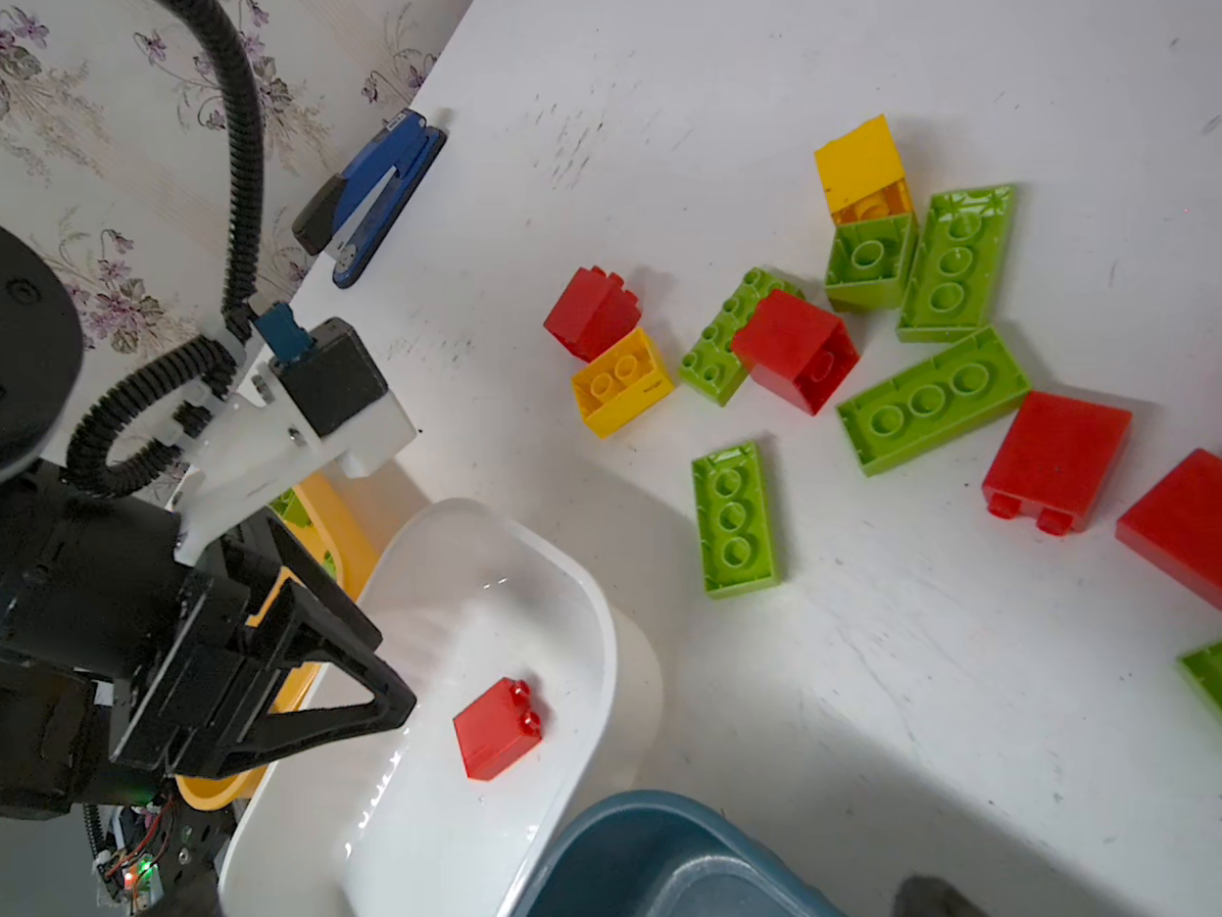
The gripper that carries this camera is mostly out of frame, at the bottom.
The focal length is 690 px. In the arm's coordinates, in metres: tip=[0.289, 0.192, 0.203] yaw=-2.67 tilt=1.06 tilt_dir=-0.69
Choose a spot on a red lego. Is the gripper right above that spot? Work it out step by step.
Red lego: at (1211, 526)
Spot straight below the gripper: (819, 891)
Offset right in the picture ≈ 0.119 m
Offset up in the picture ≈ 0.092 m
Picture right, in the arm's axes = (cos(yaw), sin(yaw)) = (cos(-2.67), sin(-2.67)) = (-0.891, -0.454)
Picture up, in the arm's axes = (-sin(yaw), cos(yaw)) = (0.454, -0.891)
Move = offset right * picture right + offset up * picture up = 0.119 * (-0.891, -0.454) + 0.092 * (0.454, -0.891) = (-0.064, -0.136) m
Goal = tip + move = (0.289, 0.192) + (-0.064, -0.136) = (0.225, 0.056) m
Distance to move = sqrt((-0.064)^2 + (-0.136)^2) = 0.150 m
Lined up (within 0.02 m)? 0.150 >= 0.02, so no
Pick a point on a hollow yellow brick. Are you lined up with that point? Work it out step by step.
Hollow yellow brick: at (619, 385)
Spot straight below the gripper: (819, 891)
Offset right in the picture ≈ -0.080 m
Offset up in the picture ≈ 0.226 m
Picture right, in the arm's axes = (cos(yaw), sin(yaw)) = (cos(-2.67), sin(-2.67)) = (-0.891, -0.454)
Picture up, in the arm's axes = (-sin(yaw), cos(yaw)) = (0.454, -0.891)
Move = offset right * picture right + offset up * picture up = -0.080 * (-0.891, -0.454) + 0.226 * (0.454, -0.891) = (0.174, -0.165) m
Goal = tip + move = (0.289, 0.192) + (0.174, -0.165) = (0.463, 0.027) m
Distance to move = sqrt(0.174^2 + (-0.165)^2) = 0.240 m
Lined up (within 0.02 m)? 0.240 >= 0.02, so no
